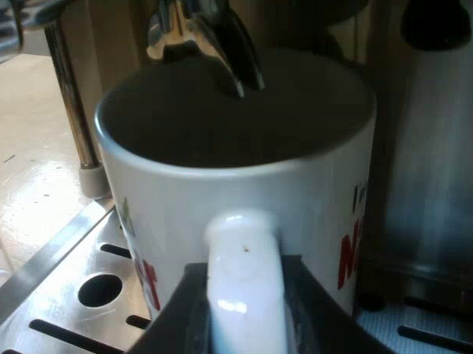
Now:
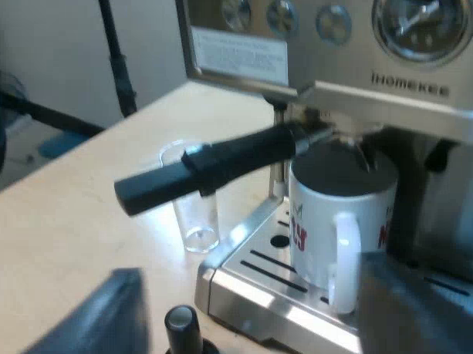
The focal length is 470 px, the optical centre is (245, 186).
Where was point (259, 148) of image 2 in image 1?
out of view
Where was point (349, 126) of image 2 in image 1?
out of view
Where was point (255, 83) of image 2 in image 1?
out of view
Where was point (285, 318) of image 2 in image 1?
out of view
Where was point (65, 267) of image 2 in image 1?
out of view
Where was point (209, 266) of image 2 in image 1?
out of view
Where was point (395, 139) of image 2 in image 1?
[304, 32]
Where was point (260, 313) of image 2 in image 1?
out of view
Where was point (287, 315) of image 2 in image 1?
out of view
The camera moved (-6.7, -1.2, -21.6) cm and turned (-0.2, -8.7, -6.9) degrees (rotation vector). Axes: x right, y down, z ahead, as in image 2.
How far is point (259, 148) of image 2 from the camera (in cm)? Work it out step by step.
Same point in image 1: out of view, so can't triangulate
Depth by eye ≈ 30.1 cm
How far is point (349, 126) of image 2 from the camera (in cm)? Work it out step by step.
Same point in image 1: out of view, so can't triangulate
Depth by eye ≈ 30.9 cm
